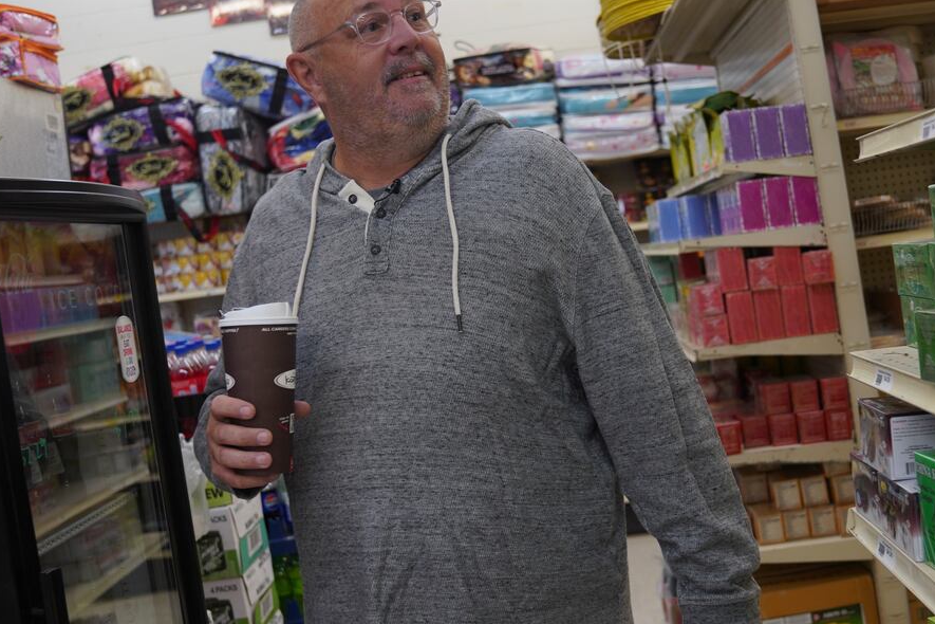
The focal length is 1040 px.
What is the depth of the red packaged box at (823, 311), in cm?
324.2
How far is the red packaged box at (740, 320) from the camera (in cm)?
332.8
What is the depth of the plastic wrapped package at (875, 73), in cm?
336.5
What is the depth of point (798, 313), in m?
3.27
